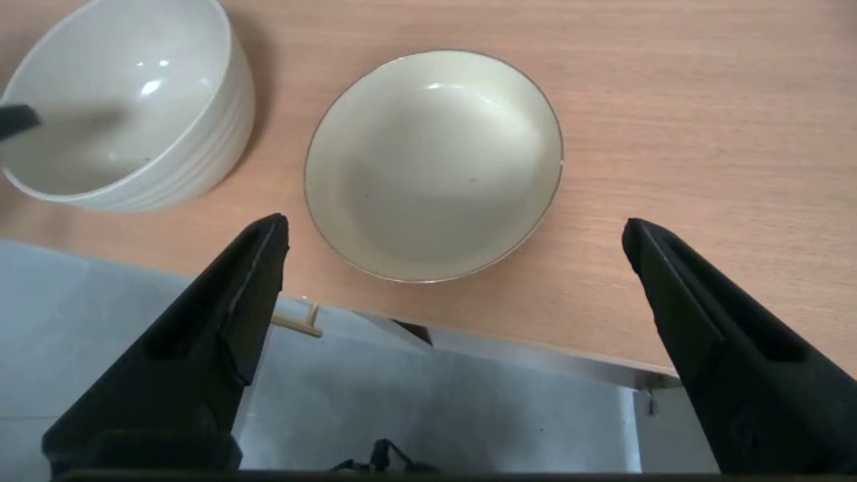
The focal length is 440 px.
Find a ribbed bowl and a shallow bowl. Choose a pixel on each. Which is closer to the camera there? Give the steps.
Ribbed bowl: at (127, 99), depth ≈ 28.8 cm
Shallow bowl: at (435, 159), depth ≈ 25.4 cm
Comparison: 25.4 < 28.8
Closer: shallow bowl
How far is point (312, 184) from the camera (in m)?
0.248
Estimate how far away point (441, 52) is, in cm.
26.2
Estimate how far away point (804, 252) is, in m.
0.199
